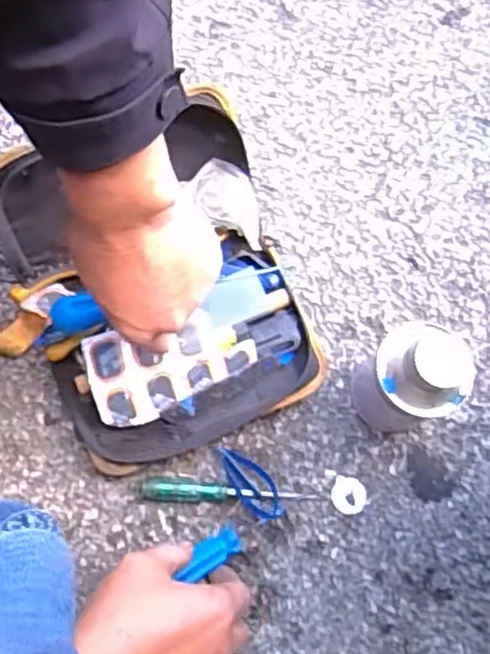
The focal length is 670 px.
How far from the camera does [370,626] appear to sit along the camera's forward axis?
49.9cm

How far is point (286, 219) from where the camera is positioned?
586mm

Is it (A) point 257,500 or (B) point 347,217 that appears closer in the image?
(A) point 257,500

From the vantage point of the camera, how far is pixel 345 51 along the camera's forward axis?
2.087 feet

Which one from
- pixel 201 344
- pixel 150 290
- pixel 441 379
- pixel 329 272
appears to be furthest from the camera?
pixel 329 272

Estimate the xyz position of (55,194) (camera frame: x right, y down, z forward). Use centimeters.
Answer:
(-14.5, -10.1, 50.5)

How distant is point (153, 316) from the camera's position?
0.394 m

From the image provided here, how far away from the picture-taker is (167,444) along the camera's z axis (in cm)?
50.3

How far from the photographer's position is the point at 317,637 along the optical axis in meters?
0.495

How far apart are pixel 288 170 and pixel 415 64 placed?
0.168 meters

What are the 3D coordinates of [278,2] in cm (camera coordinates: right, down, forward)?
(3.2, -31.6, 64.7)

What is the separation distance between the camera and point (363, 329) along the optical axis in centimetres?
56.1

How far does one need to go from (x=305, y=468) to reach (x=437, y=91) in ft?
1.216

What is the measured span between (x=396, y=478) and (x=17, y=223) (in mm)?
354

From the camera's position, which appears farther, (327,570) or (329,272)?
(329,272)

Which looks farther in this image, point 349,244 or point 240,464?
point 349,244

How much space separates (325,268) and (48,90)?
347 millimetres

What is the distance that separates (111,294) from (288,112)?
31.4 centimetres

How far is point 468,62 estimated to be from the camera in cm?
63.8

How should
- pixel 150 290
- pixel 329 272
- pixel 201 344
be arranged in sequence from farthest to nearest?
pixel 329 272, pixel 201 344, pixel 150 290

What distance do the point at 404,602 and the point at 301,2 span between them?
0.547 m

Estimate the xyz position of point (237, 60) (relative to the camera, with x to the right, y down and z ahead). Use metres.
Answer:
(-0.007, -0.252, 0.627)

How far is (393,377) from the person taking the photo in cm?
45.5
